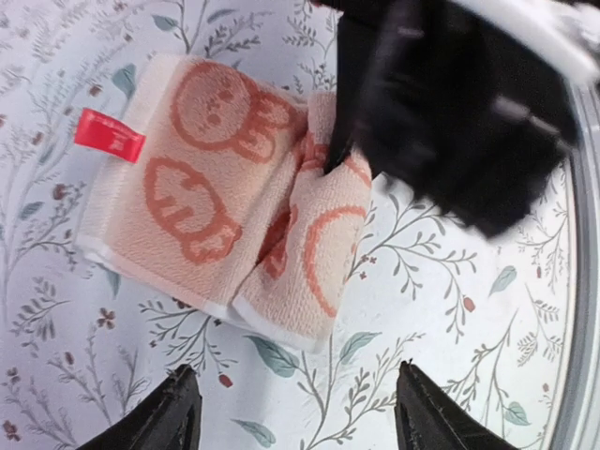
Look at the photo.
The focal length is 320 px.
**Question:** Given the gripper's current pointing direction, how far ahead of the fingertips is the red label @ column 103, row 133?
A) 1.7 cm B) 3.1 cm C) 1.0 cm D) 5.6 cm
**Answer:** D

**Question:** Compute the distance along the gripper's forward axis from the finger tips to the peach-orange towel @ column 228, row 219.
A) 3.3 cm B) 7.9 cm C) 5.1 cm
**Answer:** B

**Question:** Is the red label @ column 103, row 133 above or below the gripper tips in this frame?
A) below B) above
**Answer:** B

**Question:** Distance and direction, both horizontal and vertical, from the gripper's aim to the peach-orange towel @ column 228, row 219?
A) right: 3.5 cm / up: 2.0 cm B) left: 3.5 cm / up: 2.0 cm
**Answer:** B

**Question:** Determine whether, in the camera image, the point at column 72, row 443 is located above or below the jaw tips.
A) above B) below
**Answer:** B

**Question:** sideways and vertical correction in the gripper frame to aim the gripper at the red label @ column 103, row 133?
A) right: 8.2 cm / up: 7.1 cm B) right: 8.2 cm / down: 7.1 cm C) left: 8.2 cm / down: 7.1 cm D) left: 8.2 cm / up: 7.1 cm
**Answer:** D

